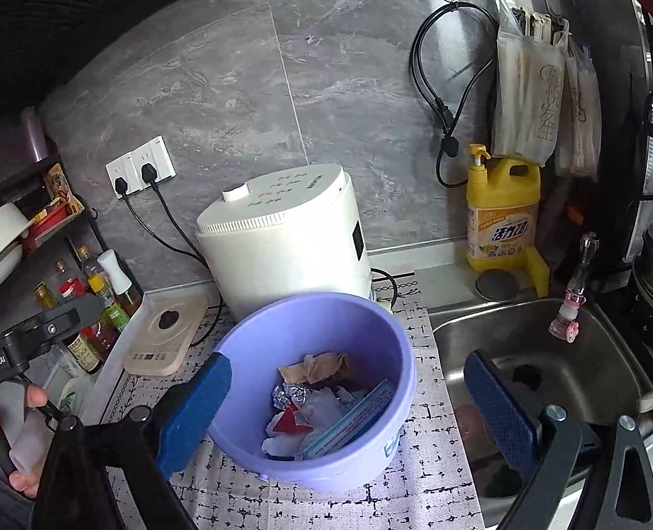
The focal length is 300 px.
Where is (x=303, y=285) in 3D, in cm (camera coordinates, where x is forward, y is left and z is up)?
(33.7, 2.7, -2.3)

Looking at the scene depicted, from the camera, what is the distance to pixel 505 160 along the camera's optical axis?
1.316 ft

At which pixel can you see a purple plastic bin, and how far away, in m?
[385,323], 0.263 m

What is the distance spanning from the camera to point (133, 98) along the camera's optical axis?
0.42 metres

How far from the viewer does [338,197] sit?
33.6cm

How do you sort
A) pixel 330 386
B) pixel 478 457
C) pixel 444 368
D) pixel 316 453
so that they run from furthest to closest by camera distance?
1. pixel 444 368
2. pixel 478 457
3. pixel 330 386
4. pixel 316 453

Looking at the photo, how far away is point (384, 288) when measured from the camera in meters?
0.55

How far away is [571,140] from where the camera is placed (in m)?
0.33

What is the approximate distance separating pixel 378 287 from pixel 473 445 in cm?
34.4

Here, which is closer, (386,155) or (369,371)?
(369,371)

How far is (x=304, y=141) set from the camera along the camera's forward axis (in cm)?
47.4

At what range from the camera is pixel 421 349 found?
1.358 feet

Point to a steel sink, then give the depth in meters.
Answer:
[538, 371], 0.430 meters

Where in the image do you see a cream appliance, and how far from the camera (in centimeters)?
(284, 237), 30.8 centimeters

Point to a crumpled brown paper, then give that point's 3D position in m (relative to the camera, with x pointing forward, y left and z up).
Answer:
(318, 366), at (0.331, 0.011, -0.119)

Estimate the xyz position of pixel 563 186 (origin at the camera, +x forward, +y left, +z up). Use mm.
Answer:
(415, -450, 154)

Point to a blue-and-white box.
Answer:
(351, 417)

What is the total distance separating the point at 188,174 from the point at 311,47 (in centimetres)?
32.4

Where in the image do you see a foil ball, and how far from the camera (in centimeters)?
(289,393), 32.2 centimeters

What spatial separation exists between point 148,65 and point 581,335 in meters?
0.94

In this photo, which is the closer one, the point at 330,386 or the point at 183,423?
the point at 183,423

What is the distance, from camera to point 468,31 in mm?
334

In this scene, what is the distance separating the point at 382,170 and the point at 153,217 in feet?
1.60
